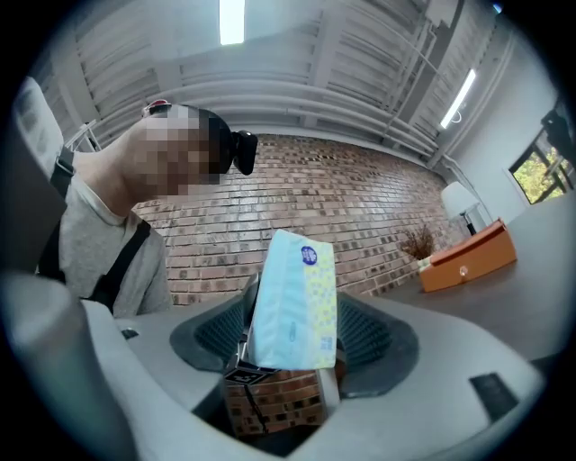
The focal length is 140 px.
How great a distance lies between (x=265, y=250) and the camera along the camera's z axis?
624 millimetres

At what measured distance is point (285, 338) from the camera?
0.074 metres

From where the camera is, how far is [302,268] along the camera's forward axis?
10.6 cm

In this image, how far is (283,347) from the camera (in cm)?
7.0

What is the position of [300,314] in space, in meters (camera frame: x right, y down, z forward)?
(0.008, 0.060, 0.085)

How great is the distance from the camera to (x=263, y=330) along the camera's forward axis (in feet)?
0.251

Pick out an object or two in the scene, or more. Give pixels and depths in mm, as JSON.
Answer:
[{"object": "pack", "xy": [292, 302], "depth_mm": 90}]

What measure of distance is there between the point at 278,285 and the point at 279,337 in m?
0.035

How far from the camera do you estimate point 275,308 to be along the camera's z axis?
0.086 metres

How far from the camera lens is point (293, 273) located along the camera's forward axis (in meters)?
0.103

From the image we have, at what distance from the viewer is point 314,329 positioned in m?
0.081

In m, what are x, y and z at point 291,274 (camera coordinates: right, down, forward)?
(0.002, 0.035, 0.103)

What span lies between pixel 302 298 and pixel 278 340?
3.3cm
